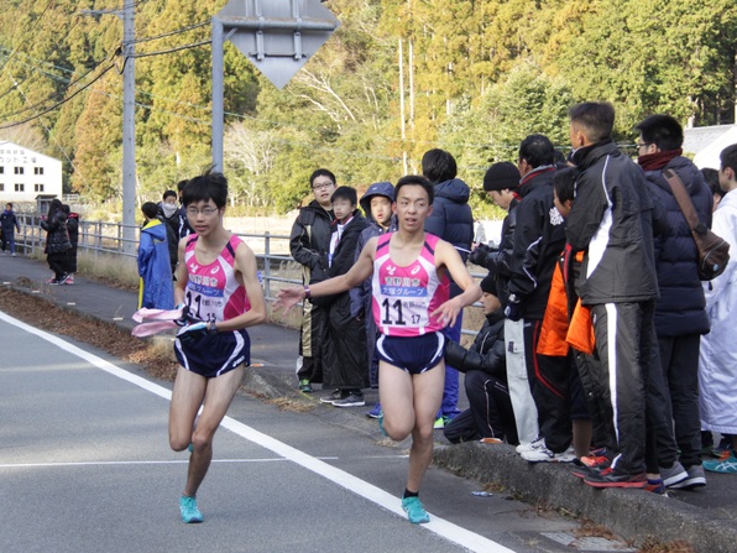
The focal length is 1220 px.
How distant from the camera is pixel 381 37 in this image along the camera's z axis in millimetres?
77124

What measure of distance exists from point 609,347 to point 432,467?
2247mm

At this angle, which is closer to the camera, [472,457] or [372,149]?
[472,457]

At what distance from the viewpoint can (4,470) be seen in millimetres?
7979

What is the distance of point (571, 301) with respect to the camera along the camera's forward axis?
663 cm

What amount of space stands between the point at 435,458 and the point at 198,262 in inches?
92.3

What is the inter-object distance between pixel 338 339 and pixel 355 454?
6.02 ft

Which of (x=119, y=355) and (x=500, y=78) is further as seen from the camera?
(x=500, y=78)

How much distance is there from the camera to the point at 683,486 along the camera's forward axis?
6.96 m

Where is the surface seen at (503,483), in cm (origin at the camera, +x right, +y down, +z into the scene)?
(82, 125, 741)

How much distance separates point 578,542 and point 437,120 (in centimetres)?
6339

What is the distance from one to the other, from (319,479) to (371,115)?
70996 millimetres

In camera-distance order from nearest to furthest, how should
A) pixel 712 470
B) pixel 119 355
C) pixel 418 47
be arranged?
pixel 712 470
pixel 119 355
pixel 418 47

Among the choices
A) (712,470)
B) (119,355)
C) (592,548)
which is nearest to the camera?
(592,548)

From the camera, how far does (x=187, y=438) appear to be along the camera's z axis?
21.9 feet

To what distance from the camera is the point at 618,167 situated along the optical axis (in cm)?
626

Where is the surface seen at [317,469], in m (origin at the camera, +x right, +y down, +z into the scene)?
(-0.34, 1.27, 8.05)

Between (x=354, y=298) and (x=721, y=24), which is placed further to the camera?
(x=721, y=24)

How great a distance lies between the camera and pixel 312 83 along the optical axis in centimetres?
7775

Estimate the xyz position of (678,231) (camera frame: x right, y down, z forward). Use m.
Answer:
(1.77, -0.26, 6.99)

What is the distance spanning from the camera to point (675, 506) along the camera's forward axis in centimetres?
601

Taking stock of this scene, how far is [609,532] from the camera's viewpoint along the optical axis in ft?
20.8

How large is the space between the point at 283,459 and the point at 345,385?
1.86 meters
